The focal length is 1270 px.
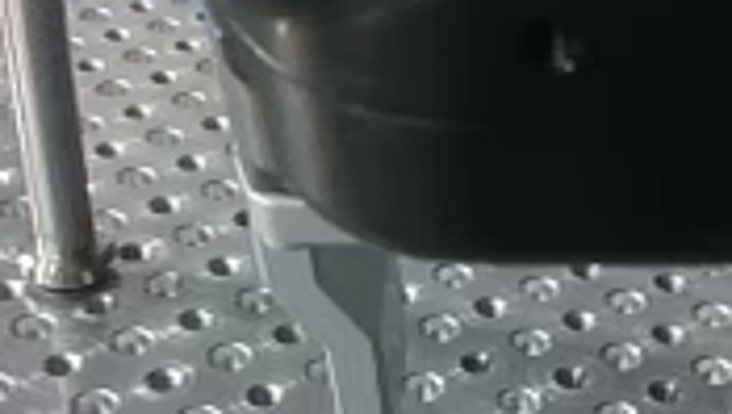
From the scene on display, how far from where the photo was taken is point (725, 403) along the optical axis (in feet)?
0.835

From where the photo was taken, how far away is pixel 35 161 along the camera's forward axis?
26.5cm

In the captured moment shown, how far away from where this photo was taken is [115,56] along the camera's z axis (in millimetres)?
370

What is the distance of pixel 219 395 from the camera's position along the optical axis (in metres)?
0.253

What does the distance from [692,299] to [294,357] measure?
9.2 centimetres

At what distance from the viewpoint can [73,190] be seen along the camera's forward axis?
271 millimetres

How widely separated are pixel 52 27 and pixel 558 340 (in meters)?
0.118

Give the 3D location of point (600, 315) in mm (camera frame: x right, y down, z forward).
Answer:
(52, 24, 279)

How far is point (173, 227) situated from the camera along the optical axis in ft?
0.989

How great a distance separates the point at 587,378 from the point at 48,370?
10.9 cm

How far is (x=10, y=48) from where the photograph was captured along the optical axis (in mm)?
254

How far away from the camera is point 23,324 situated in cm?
27.2

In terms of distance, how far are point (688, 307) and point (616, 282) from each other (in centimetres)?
1.8

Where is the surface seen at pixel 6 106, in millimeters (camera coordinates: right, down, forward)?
(-91, -25, 345)

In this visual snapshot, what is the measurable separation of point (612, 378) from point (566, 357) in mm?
11

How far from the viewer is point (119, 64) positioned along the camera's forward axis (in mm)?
367

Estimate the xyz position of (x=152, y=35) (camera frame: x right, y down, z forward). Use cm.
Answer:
(-6.0, -4.8, 38.3)
